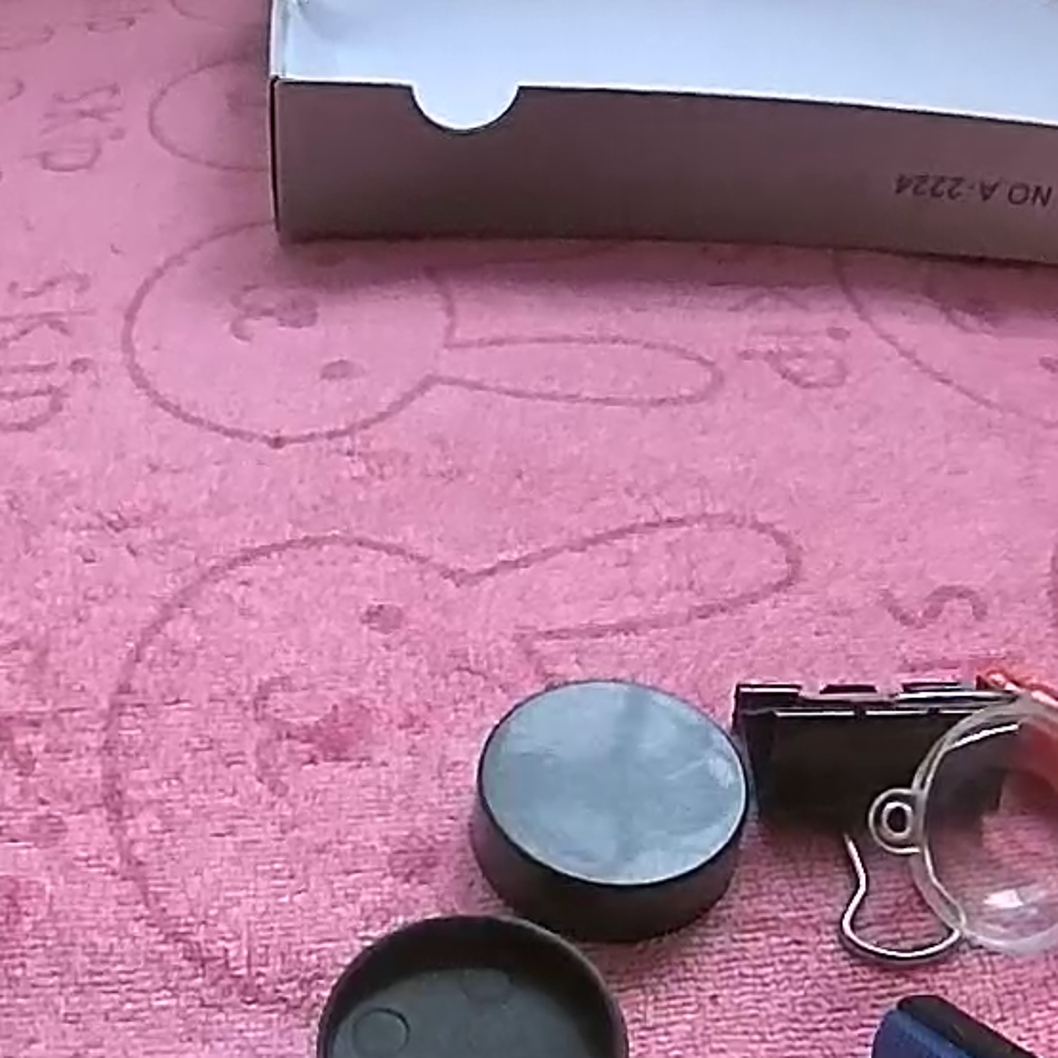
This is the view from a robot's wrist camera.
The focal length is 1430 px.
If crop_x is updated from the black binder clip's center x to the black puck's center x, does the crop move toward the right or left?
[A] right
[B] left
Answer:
B
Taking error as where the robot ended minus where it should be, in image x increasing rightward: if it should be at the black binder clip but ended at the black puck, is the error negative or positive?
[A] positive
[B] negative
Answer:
B
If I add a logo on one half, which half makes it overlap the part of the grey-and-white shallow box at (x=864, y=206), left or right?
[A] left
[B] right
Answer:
B
